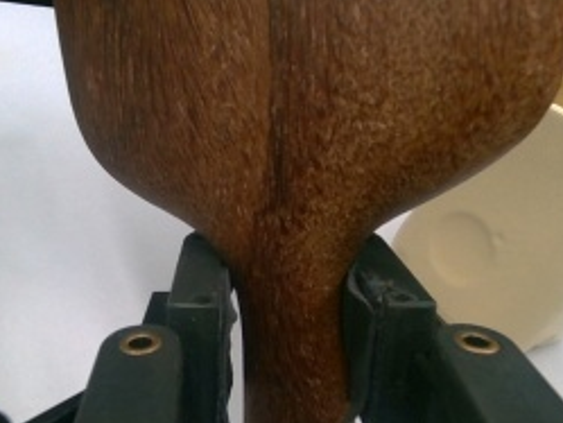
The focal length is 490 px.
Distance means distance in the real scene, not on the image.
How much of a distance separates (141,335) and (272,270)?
0.072 feet

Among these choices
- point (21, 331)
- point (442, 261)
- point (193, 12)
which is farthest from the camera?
point (442, 261)

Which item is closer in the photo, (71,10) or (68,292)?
(71,10)

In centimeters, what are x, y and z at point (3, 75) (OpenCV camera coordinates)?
(-18.3, -9.0, 31.1)

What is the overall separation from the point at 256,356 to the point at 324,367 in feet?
0.037

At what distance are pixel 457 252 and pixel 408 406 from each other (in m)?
0.163

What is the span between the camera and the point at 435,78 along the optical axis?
68 mm

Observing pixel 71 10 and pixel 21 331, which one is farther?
pixel 21 331

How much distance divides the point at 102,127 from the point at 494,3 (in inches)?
2.22

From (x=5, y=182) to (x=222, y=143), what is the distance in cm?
20.7

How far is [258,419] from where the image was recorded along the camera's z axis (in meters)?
0.078

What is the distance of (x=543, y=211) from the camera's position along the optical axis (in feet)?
0.636

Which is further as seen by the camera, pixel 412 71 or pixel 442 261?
pixel 442 261

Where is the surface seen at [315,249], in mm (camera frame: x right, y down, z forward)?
(5, 6, 76)

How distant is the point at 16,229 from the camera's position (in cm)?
21.1

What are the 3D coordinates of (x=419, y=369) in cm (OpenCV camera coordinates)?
(2.0, 2.3, 7.2)

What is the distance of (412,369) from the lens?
0.073m

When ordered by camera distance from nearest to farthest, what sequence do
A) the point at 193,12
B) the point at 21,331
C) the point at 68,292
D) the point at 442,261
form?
the point at 193,12 < the point at 21,331 < the point at 68,292 < the point at 442,261

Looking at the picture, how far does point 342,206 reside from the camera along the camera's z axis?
0.243ft

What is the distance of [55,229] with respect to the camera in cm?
21.8

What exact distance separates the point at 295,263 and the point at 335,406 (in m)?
0.023

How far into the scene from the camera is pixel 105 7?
2.68 inches

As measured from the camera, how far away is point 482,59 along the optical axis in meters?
0.068
